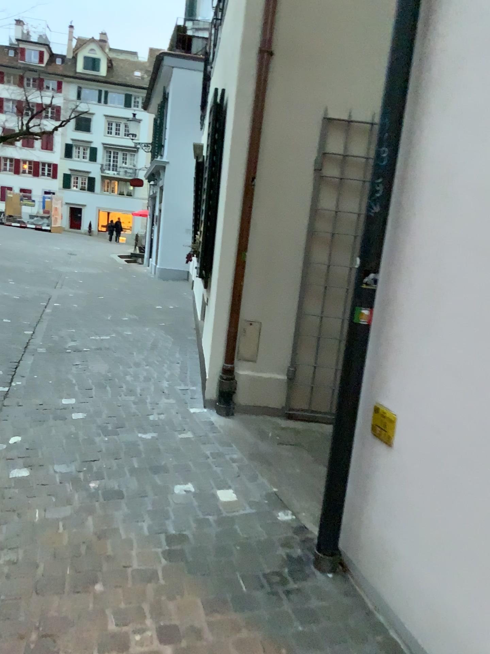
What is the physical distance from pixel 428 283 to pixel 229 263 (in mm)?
2131

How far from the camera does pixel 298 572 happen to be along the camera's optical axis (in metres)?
2.13

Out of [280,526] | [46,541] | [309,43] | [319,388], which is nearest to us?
[46,541]

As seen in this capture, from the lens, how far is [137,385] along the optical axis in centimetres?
431

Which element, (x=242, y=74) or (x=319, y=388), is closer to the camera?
(x=242, y=74)

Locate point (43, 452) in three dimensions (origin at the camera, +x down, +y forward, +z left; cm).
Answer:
(74, 302, 112)

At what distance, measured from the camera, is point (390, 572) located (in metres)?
1.91

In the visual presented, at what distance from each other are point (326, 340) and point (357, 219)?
2.88ft

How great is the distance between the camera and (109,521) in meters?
2.37

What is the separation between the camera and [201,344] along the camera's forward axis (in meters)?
4.05

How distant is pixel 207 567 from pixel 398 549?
2.44 feet

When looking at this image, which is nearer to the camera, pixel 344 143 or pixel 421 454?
pixel 421 454

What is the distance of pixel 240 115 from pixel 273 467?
2276 mm

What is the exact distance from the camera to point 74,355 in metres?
4.97

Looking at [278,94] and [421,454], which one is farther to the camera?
[278,94]

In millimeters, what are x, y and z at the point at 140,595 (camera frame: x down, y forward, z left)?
(976, 1916, 368)

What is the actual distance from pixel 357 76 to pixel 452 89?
6.72ft

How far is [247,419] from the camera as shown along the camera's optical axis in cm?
389

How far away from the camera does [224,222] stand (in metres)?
3.78

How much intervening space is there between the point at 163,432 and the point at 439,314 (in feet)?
7.21

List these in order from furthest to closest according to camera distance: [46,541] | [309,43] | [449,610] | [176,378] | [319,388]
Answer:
[176,378] → [319,388] → [309,43] → [46,541] → [449,610]

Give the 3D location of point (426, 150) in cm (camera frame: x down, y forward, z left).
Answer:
(-58, 185, -62)

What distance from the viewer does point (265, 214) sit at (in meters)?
3.79
